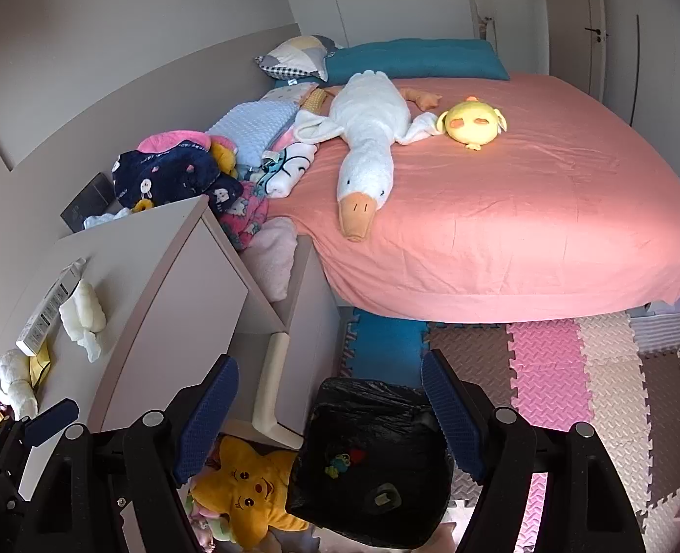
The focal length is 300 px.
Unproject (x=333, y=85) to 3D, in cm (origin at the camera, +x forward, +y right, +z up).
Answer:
(145.6, -3.0, 108.2)

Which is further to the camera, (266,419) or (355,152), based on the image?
(355,152)

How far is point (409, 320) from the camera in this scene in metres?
1.017

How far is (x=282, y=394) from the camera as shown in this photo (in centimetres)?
54.0

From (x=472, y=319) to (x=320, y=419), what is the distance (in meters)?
0.553

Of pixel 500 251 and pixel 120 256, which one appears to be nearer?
pixel 120 256

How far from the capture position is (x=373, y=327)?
1.032 meters

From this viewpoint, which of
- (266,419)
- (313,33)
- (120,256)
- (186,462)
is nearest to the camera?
(186,462)

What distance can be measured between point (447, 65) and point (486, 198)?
47.79 inches

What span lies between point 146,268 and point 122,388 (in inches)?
5.08

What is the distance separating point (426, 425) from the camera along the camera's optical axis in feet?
2.384

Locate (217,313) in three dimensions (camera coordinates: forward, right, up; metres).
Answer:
(0.377, -0.164, -0.050)

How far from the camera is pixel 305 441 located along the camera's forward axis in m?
0.620

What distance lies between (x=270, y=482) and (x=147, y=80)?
50.87 inches

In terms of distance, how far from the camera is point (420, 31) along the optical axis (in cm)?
191.8

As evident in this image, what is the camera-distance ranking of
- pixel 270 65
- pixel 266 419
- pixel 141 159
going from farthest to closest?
pixel 270 65, pixel 141 159, pixel 266 419

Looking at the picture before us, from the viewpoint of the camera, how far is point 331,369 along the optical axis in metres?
0.870

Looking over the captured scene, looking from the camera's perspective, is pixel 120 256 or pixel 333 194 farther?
pixel 333 194

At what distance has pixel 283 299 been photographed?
25.03 inches

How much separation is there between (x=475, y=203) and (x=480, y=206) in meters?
0.015

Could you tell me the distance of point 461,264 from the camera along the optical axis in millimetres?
728

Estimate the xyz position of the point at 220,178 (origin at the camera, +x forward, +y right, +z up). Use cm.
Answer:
(60.6, -26.3, 21.8)

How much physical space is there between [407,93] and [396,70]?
1.552 ft
